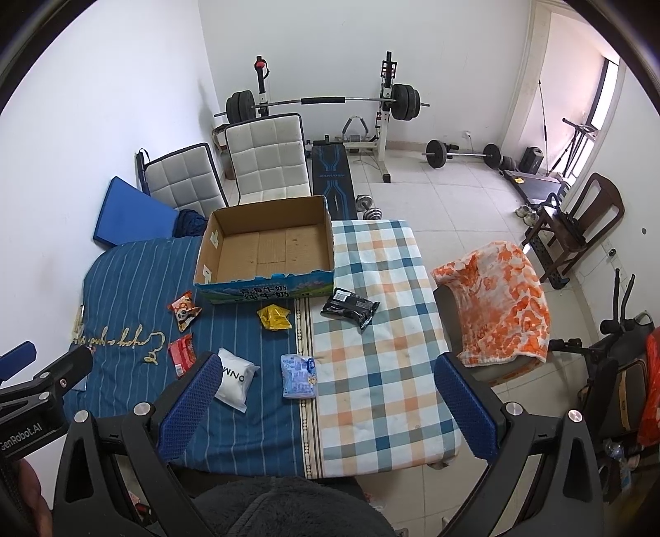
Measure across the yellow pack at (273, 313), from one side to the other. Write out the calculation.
Actual size ≈ 6.0 cm
Edge pixels: (273, 304), (275, 330)
Apparent size = √((275 − 273)² + (330 − 304)²) = 26 px
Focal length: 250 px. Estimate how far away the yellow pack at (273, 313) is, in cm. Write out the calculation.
Depth = focal length × actual size / apparent size = 250 × 6.0 / 26 = 57.7 cm
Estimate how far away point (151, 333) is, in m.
0.556
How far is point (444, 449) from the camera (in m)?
0.413
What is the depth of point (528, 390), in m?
1.020
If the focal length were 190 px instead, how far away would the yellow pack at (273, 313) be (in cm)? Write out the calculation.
Depth = focal length × actual size / apparent size = 190 × 6.0 / 26 = 43.8 cm
